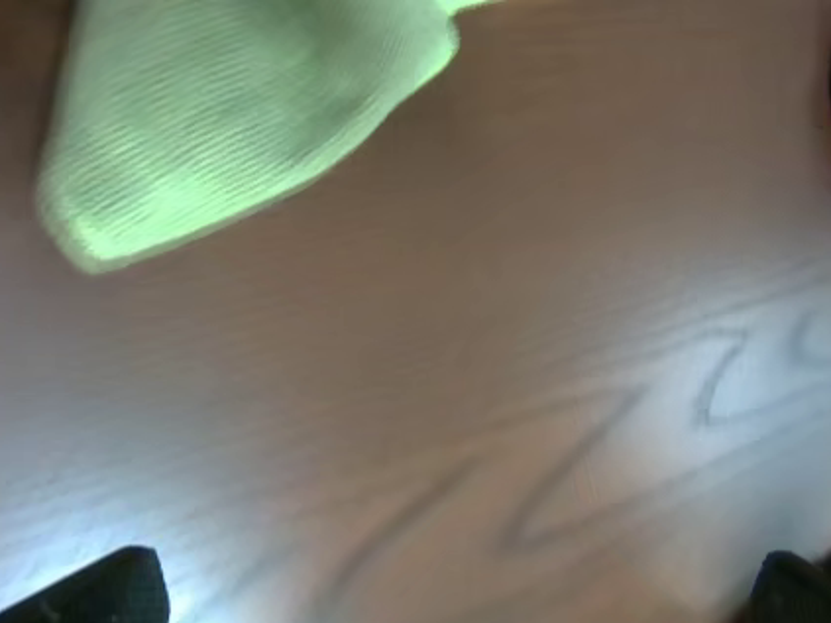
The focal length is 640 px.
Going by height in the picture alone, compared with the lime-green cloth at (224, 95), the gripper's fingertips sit lower.
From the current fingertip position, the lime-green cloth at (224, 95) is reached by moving 2.4 inches to the left, 2.3 inches up and 4.7 inches forward.
